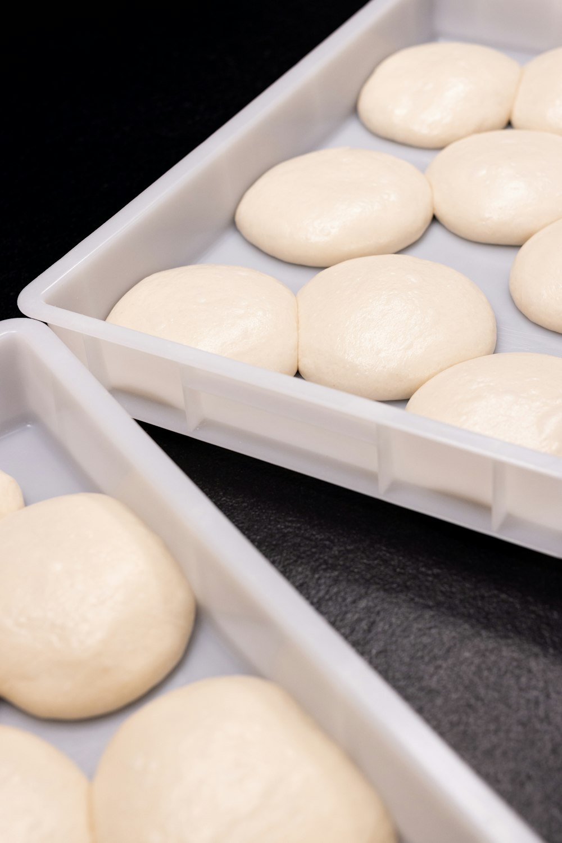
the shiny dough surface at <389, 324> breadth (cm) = 12
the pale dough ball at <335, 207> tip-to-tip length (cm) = 13
